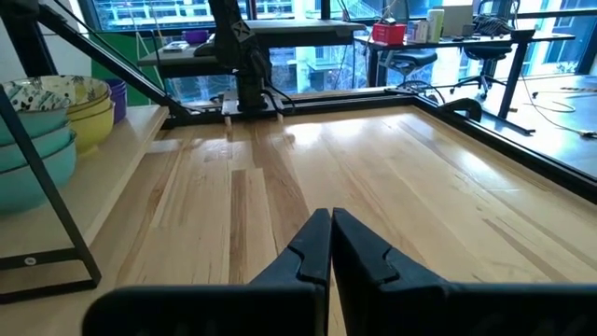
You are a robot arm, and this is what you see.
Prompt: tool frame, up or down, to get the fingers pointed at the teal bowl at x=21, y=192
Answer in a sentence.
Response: You'd move down.

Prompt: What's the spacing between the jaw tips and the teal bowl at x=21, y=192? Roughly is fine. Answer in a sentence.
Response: Distance is 289mm.

